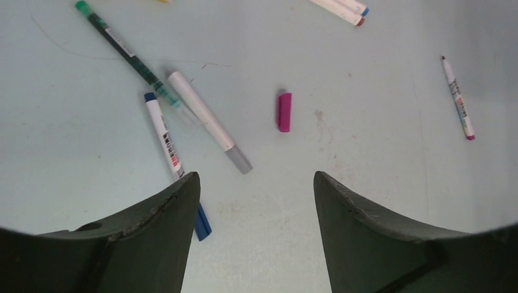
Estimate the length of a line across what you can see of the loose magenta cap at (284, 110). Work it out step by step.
Physical size: about 4.2 cm
Edge pixels: (284, 93), (284, 132)
Size in pixels = 132 - 93 = 39 px
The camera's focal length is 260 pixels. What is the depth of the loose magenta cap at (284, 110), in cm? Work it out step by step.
Distance from the camera = focal length * physical size / size in pixels = 260 * 4.2 / 39 = 28.0 cm
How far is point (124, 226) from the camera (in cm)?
7.4
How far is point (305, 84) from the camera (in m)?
0.299
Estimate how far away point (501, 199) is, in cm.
42.0
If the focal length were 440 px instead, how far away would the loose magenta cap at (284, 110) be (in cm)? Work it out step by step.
Distance from the camera = focal length * physical size / size in pixels = 440 * 4.2 / 39 = 47.4 cm
